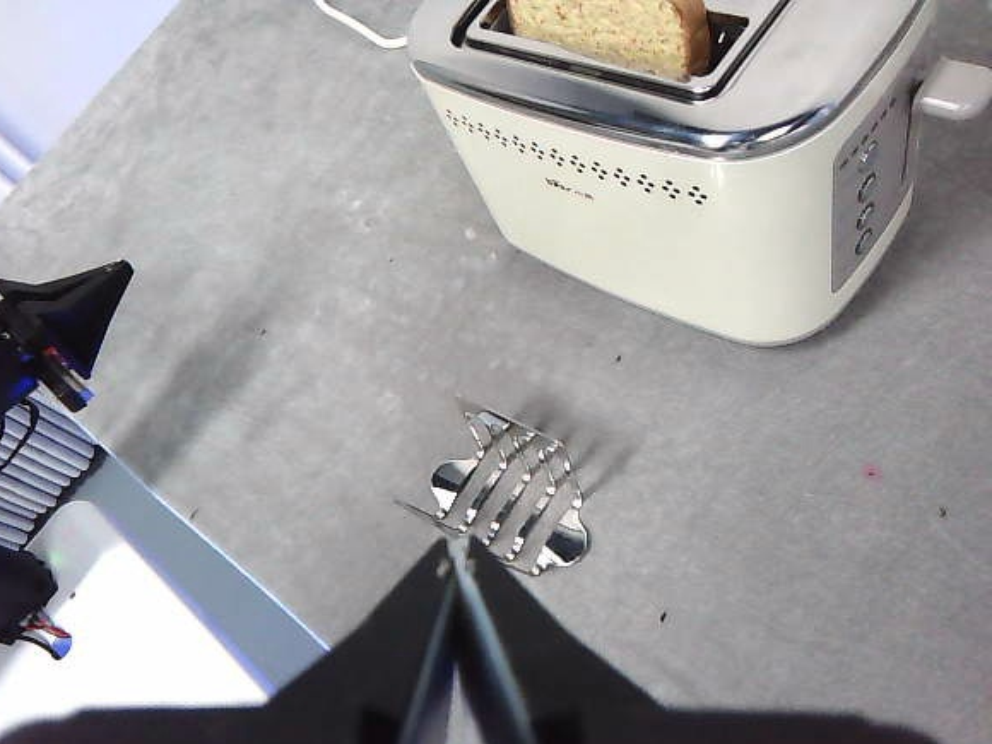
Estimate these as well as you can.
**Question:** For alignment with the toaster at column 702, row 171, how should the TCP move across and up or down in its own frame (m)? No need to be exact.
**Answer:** 0.10 m to the right and 0.05 m up

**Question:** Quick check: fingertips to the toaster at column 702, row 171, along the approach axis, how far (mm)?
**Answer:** 238 mm

